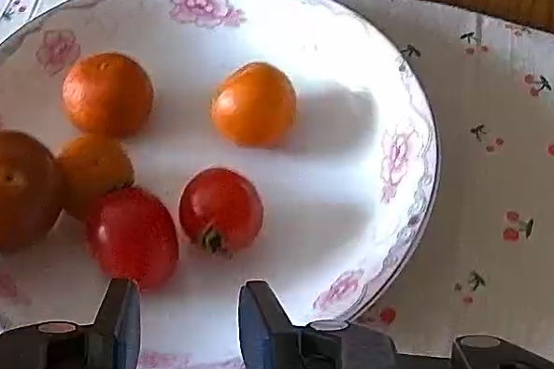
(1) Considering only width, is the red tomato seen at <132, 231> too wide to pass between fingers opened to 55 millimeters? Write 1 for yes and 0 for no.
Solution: 0
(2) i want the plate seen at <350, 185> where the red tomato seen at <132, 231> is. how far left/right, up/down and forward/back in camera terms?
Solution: Left by 77 millimeters, down by 12 millimeters, back by 25 millimeters.
